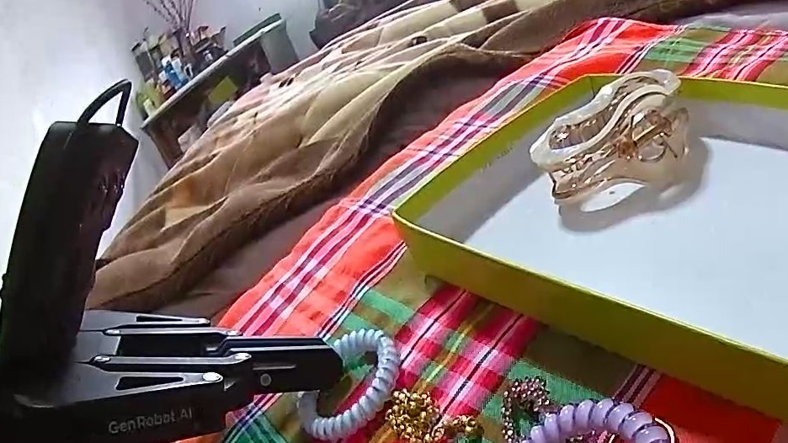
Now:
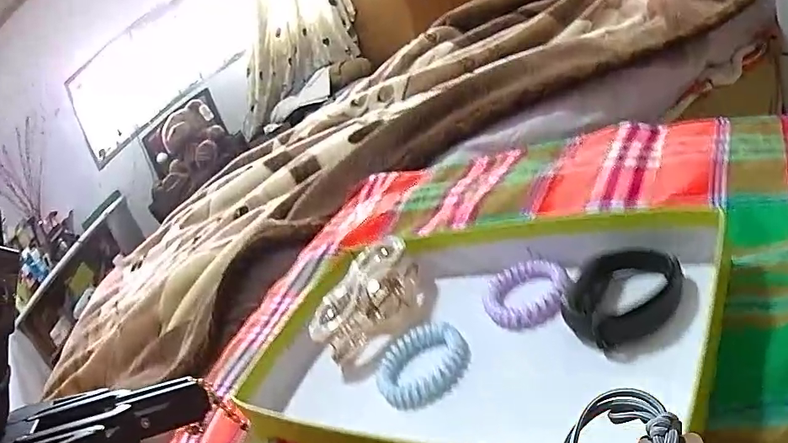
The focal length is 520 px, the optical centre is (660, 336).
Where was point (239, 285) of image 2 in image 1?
[407, 108]
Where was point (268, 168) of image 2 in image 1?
[455, 6]
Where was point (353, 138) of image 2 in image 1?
out of view
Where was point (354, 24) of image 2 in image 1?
out of view
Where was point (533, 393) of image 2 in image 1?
out of view
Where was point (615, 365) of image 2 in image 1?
out of view
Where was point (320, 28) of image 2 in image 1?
out of view
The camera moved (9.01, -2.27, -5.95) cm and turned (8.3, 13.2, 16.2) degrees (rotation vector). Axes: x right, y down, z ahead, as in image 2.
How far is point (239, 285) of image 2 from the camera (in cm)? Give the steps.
Match in image 1: (407, 108)
Lens distortion: too large to triangulate
Depth by eye ≈ 47.3 cm
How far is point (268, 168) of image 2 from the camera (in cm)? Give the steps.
Match in image 1: (455, 6)
Lens distortion: too large to triangulate
Depth by eye ≈ 89.9 cm
